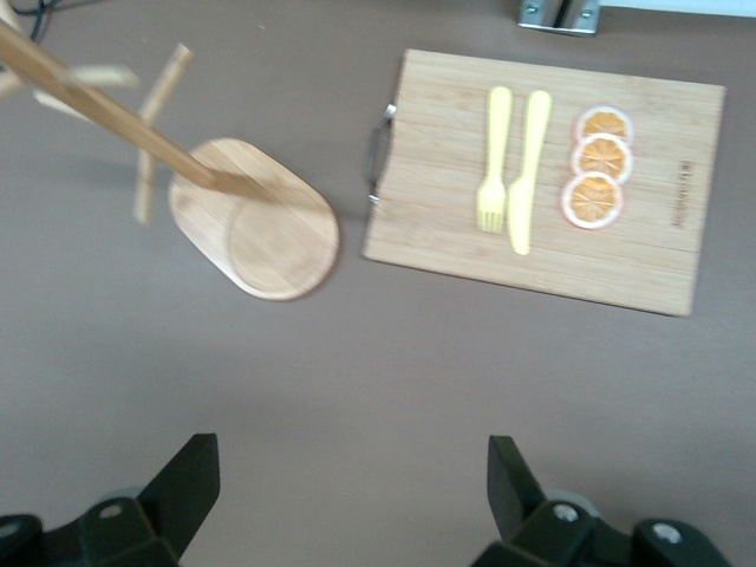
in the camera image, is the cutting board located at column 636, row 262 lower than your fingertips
No
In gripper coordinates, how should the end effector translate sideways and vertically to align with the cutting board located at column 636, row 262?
Right: 26.4 cm and up: 6.2 cm
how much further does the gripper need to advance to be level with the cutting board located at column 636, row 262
About 29.7 cm
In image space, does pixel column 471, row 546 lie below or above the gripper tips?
Below
